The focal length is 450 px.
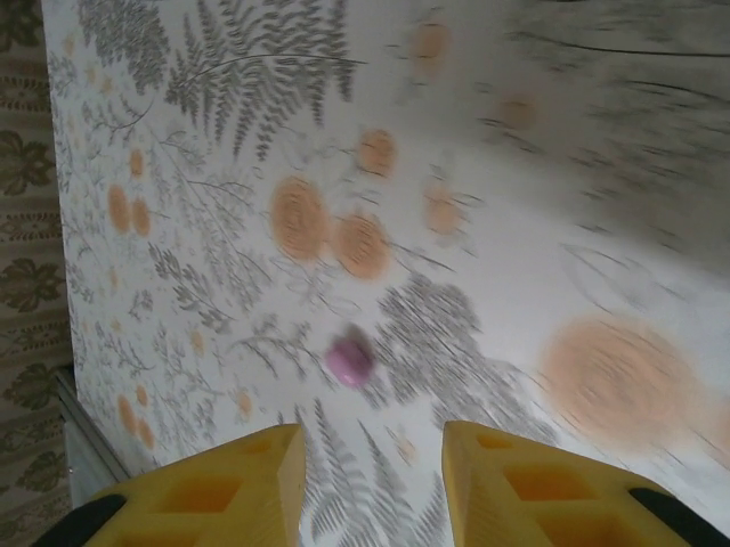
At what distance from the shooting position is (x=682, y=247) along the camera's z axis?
0.386ft

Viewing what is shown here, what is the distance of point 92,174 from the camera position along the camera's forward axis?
37.7cm

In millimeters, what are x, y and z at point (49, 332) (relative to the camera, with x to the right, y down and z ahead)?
(-400, 74, 553)

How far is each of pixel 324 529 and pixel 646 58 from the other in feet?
0.843

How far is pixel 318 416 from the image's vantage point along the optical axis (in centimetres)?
23.1

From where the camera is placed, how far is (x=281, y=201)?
22.1 centimetres

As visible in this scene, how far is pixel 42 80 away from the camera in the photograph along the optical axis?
1.521 feet

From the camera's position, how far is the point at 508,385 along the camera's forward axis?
0.158 m

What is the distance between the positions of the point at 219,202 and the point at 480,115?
0.166m

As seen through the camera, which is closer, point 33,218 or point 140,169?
point 140,169

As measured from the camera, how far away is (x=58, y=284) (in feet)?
1.778

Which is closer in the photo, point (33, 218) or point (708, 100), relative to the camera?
point (708, 100)

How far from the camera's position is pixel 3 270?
0.496 m

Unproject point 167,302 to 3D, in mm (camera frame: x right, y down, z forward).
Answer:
(-147, 21, 324)

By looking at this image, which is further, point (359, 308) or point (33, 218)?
point (33, 218)

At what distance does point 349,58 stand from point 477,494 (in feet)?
0.542

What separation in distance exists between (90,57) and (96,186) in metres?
0.101

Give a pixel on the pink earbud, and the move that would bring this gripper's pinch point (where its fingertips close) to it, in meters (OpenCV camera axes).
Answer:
[349,361], offset (-0.009, 0.003, 0.101)
